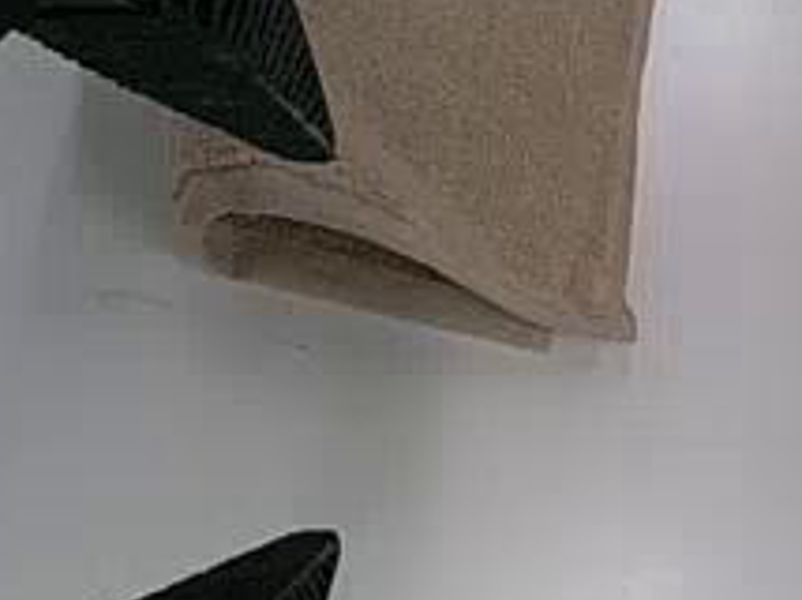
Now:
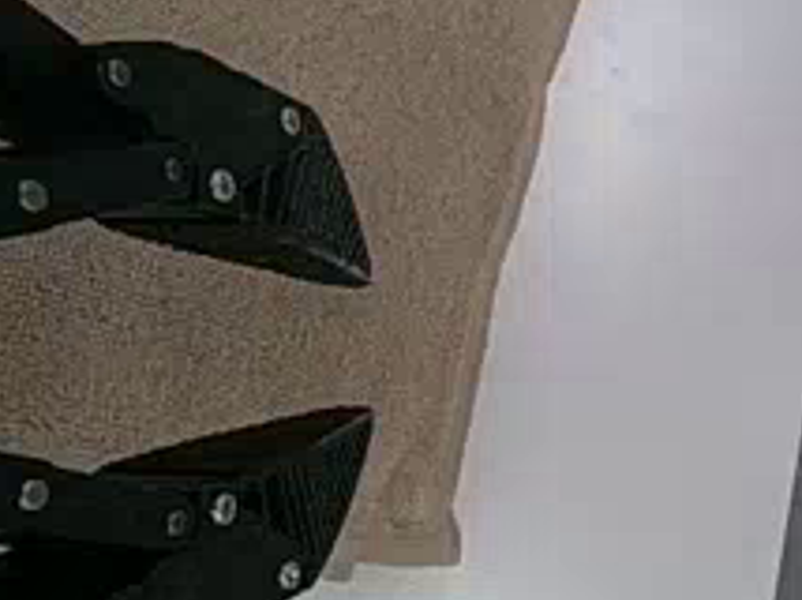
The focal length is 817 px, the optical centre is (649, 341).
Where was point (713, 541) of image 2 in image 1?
[786, 273]
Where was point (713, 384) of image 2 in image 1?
[768, 118]
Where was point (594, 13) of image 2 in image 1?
out of view
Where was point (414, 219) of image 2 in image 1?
out of view
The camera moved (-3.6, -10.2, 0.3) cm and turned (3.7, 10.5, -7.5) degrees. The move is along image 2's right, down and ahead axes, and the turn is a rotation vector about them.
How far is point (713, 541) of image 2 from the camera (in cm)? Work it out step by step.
Same point in image 1: (786, 273)
Lens distortion: small
With the camera's turn undone = (786, 273) rotated by (-3.7, -10.5, 7.5) degrees = (639, 335)
Shift in y = 335 - 541 = -206 px
Pixels from centre = 335 - 341 = -6 px
Depth = (focal length * move down - pixels from centre * move ahead) / shift = (817 * (-10.2) - (-6) * 0.3) / (-206) = (-8333.4 - (-1.8)) / (-206) = -8331.6 / (-206) = 40.4 cm
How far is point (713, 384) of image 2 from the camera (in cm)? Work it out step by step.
Same point in image 1: (768, 118)
Lens distortion: small
With the camera's turn undone = (768, 118) rotated by (-3.7, -10.5, 7.5) degrees = (641, 183)
Shift in y = 183 - 384 = -201 px
Pixels from centre = 183 - 341 = -158 px
Depth = (focal length * move down - pixels from centre * move ahead) / shift = (817 * (-10.2) - (-158) * 0.3) / (-201) = (-8333.4 - (-47.4)) / (-201) = -8286 / (-201) = 41.2 cm
